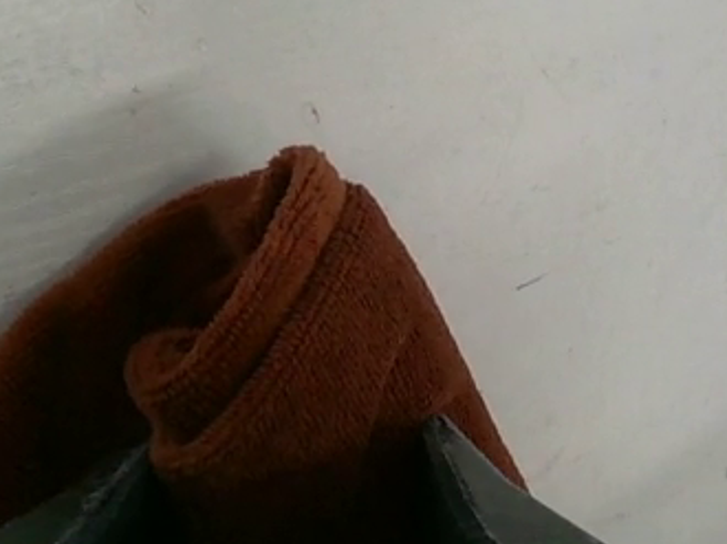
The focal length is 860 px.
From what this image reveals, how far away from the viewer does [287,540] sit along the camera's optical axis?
0.425ft

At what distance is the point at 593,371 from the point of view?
0.833ft

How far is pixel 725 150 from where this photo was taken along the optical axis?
272 mm

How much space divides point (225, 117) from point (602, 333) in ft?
0.452

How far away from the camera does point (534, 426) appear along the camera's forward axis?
0.797ft

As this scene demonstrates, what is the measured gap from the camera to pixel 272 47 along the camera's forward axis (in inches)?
6.72

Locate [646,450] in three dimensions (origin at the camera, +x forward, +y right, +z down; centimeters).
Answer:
(27.9, 9.2, 5.8)

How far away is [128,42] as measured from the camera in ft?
0.503

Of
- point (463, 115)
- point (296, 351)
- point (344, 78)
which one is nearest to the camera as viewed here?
point (296, 351)

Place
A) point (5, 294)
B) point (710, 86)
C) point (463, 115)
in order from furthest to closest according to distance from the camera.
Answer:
point (710, 86) > point (463, 115) > point (5, 294)

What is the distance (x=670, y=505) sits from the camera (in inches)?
11.64

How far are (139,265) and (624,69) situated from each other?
0.485 ft

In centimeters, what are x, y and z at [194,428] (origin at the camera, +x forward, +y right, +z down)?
(12.3, -2.4, 2.3)

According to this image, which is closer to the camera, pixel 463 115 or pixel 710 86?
pixel 463 115

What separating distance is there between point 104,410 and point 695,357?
0.204 m

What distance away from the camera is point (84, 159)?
0.153m

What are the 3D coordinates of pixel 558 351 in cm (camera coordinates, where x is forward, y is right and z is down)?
(24.2, 5.5, 2.2)

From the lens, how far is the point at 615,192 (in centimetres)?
24.3

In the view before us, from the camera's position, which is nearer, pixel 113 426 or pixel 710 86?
pixel 113 426

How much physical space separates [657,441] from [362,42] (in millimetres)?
174

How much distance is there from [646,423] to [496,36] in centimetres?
14.0

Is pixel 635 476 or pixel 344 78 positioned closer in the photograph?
pixel 344 78

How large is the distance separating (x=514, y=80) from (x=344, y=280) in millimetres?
103
